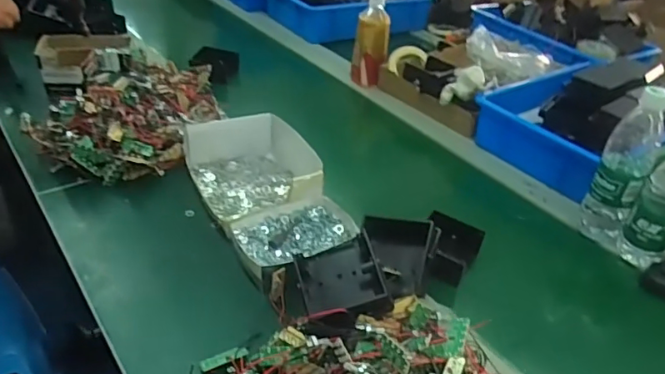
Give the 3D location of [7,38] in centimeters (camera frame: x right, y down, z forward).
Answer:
(-70.3, -31.9, 119.9)

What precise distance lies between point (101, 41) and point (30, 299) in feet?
2.299

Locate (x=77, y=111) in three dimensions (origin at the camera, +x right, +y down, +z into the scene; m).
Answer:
(-0.386, -0.113, 0.825)

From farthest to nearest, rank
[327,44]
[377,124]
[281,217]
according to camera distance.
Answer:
[327,44], [377,124], [281,217]

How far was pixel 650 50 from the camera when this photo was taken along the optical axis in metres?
1.268

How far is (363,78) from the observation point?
3.843ft

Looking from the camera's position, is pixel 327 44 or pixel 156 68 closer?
pixel 156 68

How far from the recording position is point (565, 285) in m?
0.846

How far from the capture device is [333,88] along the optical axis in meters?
1.357

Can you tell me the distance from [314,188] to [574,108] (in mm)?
583

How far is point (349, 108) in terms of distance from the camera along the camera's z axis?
4.321 feet

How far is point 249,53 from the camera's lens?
1656 mm

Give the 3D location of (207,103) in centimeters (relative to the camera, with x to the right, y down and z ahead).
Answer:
(-22.7, -15.1, 98.3)

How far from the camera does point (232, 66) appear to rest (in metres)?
1.204

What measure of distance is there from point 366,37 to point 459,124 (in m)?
0.279

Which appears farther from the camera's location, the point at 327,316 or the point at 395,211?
the point at 395,211

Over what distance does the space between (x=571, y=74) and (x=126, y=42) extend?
945mm

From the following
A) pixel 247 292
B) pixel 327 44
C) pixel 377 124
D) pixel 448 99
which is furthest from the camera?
pixel 327 44

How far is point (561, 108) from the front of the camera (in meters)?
1.022

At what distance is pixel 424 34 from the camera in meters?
1.516

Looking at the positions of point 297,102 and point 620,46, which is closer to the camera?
point 620,46

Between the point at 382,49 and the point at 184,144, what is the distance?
0.508 meters

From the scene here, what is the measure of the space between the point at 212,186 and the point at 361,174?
2.040ft
